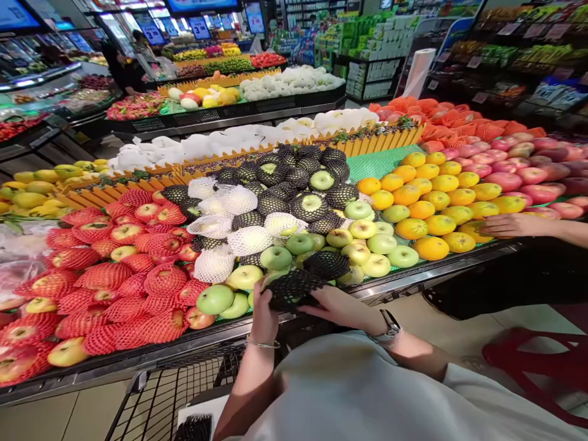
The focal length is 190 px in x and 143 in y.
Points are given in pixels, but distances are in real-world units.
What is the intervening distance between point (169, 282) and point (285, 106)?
102.49 inches

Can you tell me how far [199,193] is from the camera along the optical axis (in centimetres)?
60.5

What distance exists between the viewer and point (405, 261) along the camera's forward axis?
19.87 inches

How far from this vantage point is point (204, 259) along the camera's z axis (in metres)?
0.48

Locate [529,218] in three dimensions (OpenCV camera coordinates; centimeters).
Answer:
(54.8, -0.6, 41.9)

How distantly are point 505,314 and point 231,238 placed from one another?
1908 mm

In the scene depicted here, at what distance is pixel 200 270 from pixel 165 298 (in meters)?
0.12

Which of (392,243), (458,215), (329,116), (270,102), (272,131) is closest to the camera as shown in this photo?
(392,243)

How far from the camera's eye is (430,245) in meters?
0.50

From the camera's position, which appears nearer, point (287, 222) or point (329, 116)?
point (287, 222)

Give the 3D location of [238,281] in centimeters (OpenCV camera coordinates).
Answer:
(-13.2, 19.4, 46.8)

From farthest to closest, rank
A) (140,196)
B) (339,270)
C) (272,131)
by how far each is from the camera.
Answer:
(272,131) → (140,196) → (339,270)

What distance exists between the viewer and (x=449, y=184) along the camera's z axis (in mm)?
641

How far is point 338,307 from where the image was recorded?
0.984 ft

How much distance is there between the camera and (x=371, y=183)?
0.66 m

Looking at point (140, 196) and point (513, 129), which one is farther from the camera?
point (513, 129)

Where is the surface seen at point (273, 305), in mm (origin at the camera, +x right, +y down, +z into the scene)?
(-34, 188, 321)

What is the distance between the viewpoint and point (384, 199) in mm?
606

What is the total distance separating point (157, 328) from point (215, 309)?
13.1 centimetres

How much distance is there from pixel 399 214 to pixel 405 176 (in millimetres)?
218

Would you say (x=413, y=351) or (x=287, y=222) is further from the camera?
(x=287, y=222)

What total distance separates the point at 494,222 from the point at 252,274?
64.0 centimetres

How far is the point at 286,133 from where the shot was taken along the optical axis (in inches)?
36.29
